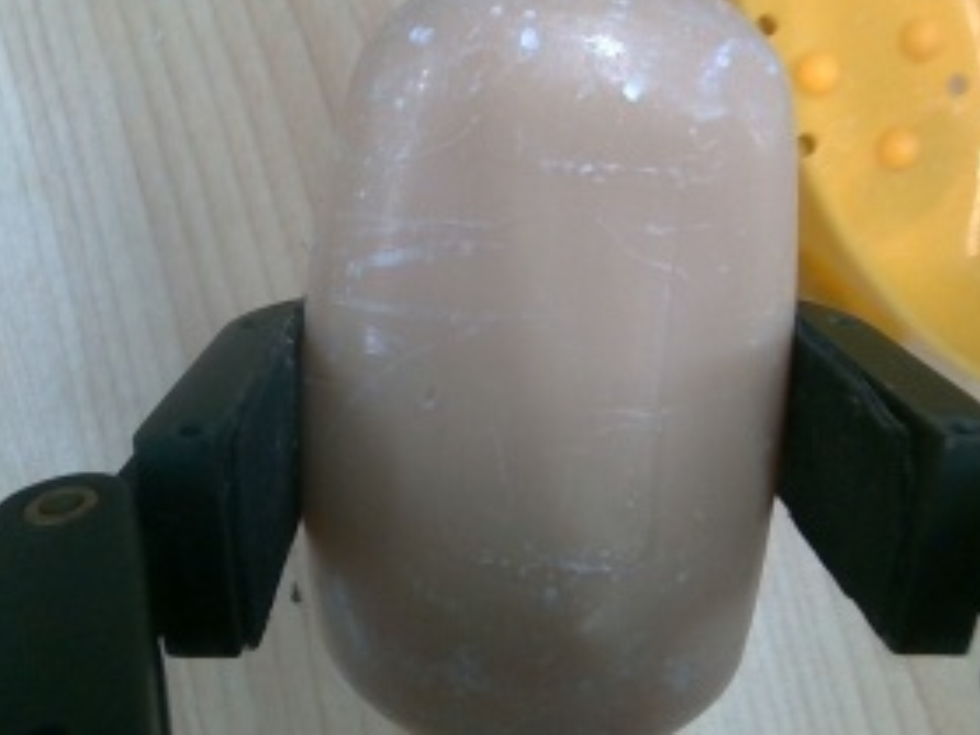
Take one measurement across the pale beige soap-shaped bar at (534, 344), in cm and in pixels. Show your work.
Physical size ≈ 5.3 cm
Edge pixels: (306, 344), (789, 344)
Size in the image = 789 - 306 = 483 px
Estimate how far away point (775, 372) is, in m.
0.084
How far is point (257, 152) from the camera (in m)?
0.162
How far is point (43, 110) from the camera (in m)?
0.161
